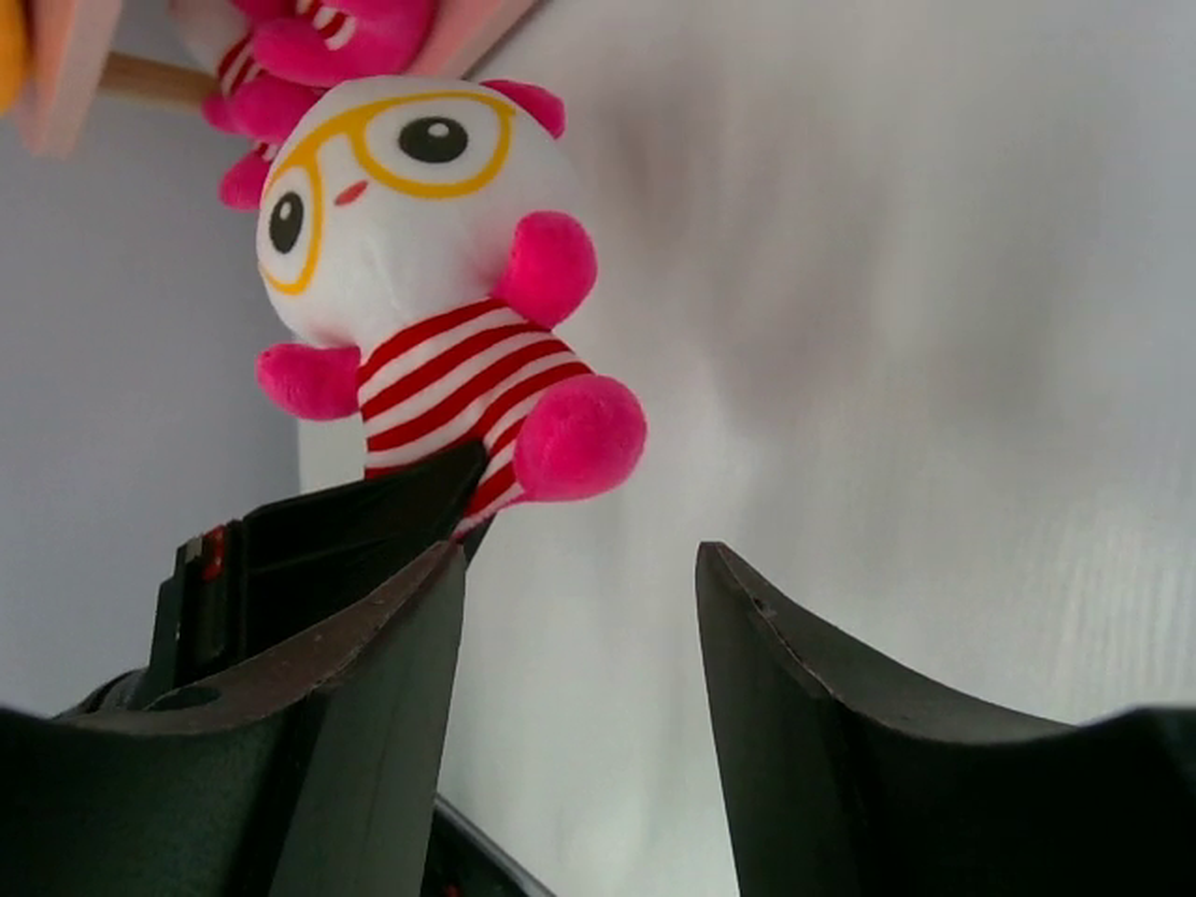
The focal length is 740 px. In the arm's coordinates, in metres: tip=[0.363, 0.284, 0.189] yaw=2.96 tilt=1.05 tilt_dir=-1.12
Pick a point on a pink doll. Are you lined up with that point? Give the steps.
Pink doll: pixel (425, 256)
Spot straight below the gripper: (912, 482)
Error right in the image ≈ -0.103 m
Error up in the image ≈ 0.075 m
Image right, in the arm's axes = (cos(yaw), sin(yaw)) = (cos(2.96), sin(2.96)) = (-0.984, 0.181)
Image up, in the arm's axes = (-sin(yaw), cos(yaw)) = (-0.181, -0.984)
Move = error right × image right + error up × image up = -0.103 × (-0.984, 0.181) + 0.075 × (-0.181, -0.984) = (0.088, -0.092) m
Goal = tip + move = (0.363, 0.284) + (0.088, -0.092) = (0.451, 0.192) m
Distance to move = √(0.088² + (-0.092)²) = 0.127 m
Lined up (within 0.02 m)? 0.127 ≥ 0.02, so no
